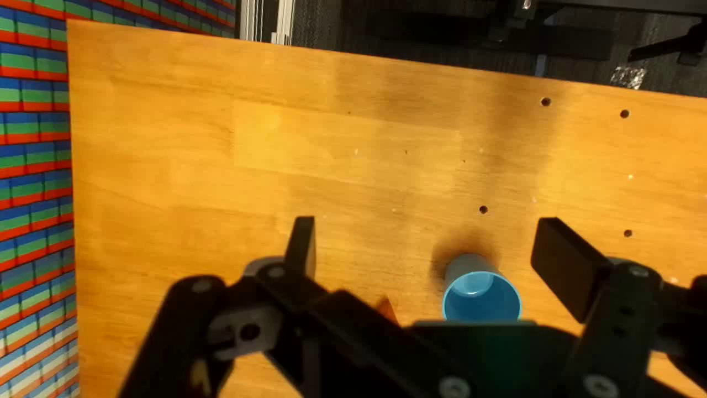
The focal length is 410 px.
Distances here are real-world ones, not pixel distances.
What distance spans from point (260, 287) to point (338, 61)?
402 mm

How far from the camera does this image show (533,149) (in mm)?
457

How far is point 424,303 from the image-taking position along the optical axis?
1.675ft

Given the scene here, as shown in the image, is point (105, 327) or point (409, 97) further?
point (105, 327)

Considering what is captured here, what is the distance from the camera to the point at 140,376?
0.078 m

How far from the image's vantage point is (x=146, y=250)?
21.62 inches

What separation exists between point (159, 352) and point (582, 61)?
134.1 centimetres

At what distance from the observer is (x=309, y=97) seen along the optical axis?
47.9 cm

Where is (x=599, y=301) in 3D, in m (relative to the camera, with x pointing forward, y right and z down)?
(0.096, 0.058, 0.024)

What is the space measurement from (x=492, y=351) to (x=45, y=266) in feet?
2.265

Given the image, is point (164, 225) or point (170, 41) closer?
point (170, 41)

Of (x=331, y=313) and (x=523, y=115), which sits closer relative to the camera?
(x=331, y=313)

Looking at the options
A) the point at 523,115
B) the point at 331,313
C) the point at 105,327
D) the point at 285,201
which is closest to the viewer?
the point at 331,313

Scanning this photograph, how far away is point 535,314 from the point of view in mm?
488

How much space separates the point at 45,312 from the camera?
23.52 inches

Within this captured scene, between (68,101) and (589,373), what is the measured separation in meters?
0.685

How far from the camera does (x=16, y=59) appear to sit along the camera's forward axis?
48.9cm

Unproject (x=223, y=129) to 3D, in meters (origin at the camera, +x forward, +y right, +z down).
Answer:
(0.501, -0.162, -0.088)

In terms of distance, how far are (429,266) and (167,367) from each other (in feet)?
1.451

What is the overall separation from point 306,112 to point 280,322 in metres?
0.397

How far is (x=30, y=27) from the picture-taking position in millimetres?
495

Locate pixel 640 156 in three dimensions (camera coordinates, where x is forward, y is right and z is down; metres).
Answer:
(0.444, 0.312, -0.048)

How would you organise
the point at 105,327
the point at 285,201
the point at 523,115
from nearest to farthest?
the point at 523,115 → the point at 285,201 → the point at 105,327
